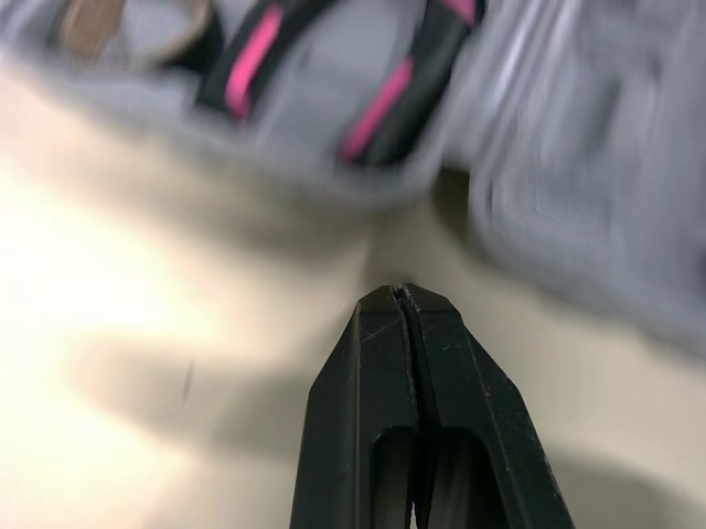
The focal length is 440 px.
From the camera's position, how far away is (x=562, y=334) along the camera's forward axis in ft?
0.311

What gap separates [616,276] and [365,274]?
53 mm

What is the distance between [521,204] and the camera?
95 millimetres

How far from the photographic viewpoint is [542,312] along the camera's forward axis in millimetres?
96

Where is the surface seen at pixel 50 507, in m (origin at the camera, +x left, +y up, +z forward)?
(0.061, -0.049, 0.085)

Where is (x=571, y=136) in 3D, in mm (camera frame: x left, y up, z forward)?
(-51, 31, 102)

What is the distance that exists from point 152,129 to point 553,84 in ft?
0.339

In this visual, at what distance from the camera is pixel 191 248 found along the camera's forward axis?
0.103 meters

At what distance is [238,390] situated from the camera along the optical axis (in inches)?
3.66

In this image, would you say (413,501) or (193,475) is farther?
(193,475)

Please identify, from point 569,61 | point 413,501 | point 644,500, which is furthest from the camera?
point 569,61

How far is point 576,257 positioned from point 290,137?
7.0 centimetres

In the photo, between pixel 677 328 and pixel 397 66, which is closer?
pixel 677 328

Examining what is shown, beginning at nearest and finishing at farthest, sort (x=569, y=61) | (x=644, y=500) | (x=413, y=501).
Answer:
1. (x=413, y=501)
2. (x=644, y=500)
3. (x=569, y=61)

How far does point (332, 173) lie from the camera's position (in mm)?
99

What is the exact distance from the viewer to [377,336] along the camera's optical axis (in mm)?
73

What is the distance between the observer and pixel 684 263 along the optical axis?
9.2 cm

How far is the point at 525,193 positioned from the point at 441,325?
0.133ft

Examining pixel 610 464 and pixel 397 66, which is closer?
pixel 610 464

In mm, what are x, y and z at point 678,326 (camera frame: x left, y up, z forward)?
(-68, -13, 90)

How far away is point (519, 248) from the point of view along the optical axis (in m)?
0.092
